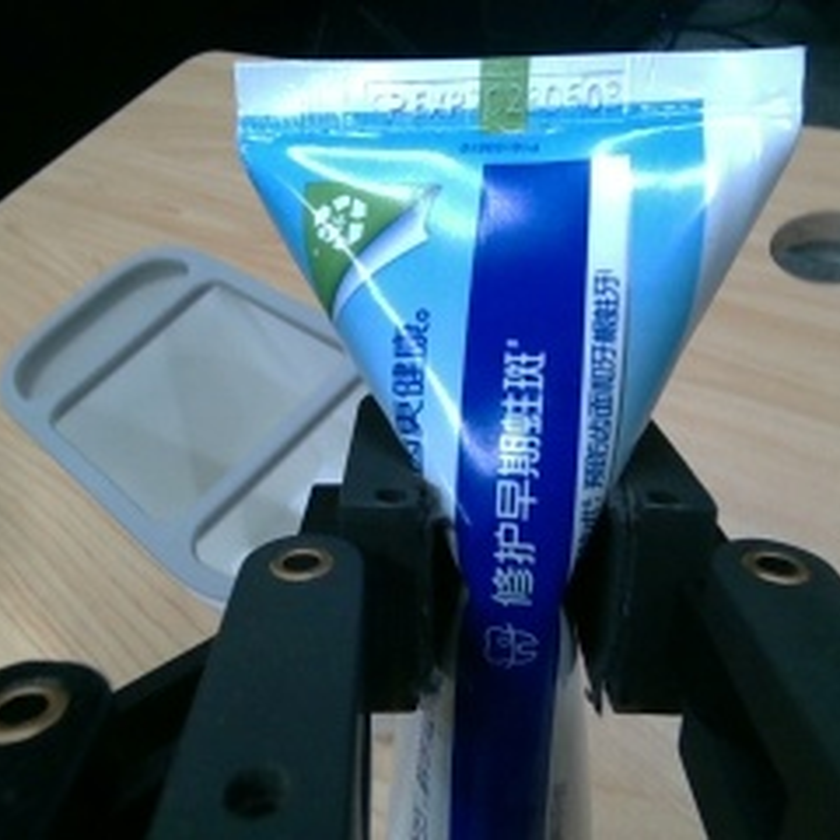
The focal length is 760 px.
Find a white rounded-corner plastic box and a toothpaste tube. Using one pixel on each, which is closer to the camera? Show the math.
White rounded-corner plastic box: pixel (183, 383), depth ≈ 22.6 cm
Toothpaste tube: pixel (512, 201), depth ≈ 7.6 cm
Depths: 7.6 < 22.6
Closer to the camera: toothpaste tube
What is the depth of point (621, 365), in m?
0.08
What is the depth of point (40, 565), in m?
0.34
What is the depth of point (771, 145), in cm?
7.5
